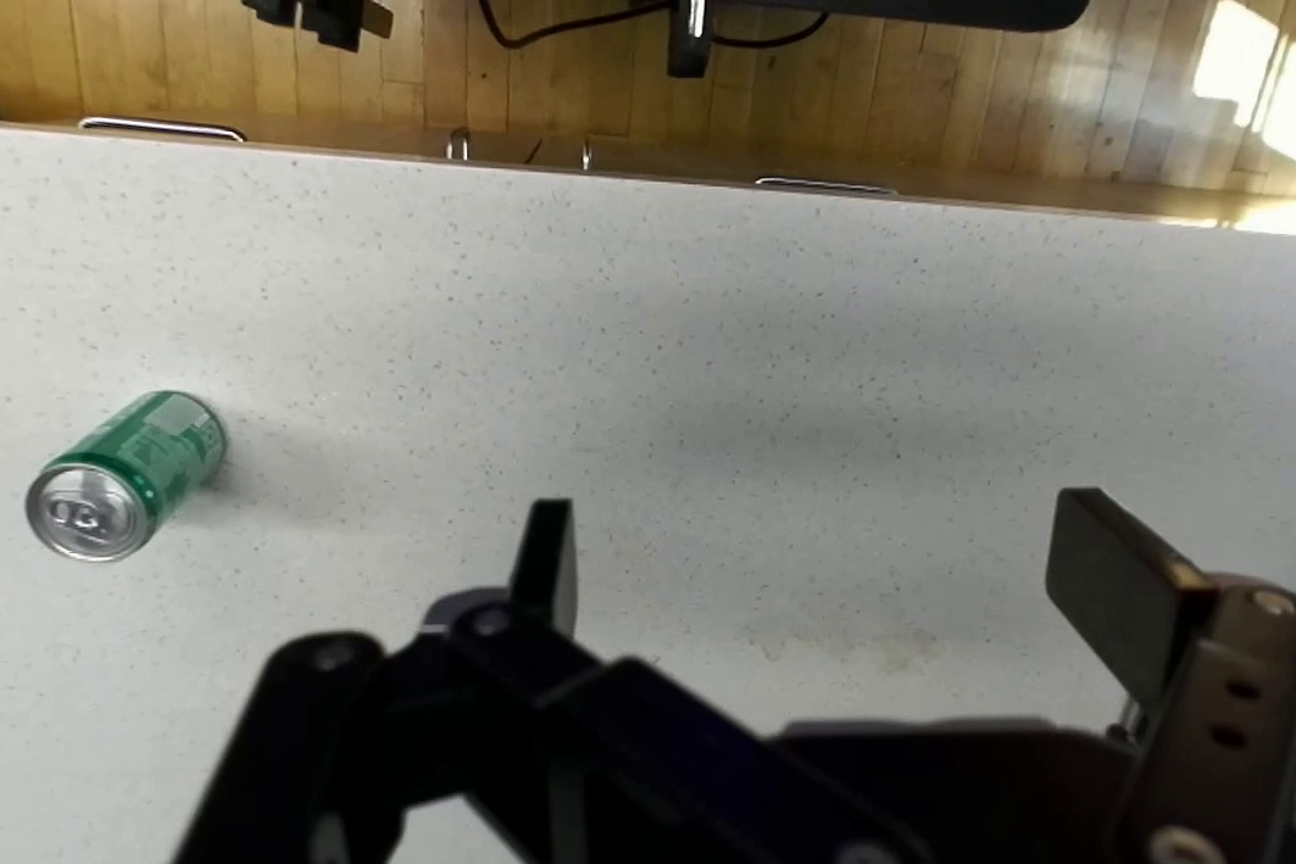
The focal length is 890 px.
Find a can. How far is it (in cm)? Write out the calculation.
Pixel: (131, 469)
Opposite edges: (43, 541), (216, 417)
Size in pixels = sqrt((216 - 43)^2 + (541 - 417)^2) = 213 px
Physical size: about 10.7 cm
Depth = focal length * physical size / size in pixels = 890 * 10.7 / 213 = 44.7 cm
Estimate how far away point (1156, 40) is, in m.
1.244
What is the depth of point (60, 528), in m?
0.438
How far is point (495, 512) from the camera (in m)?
0.552
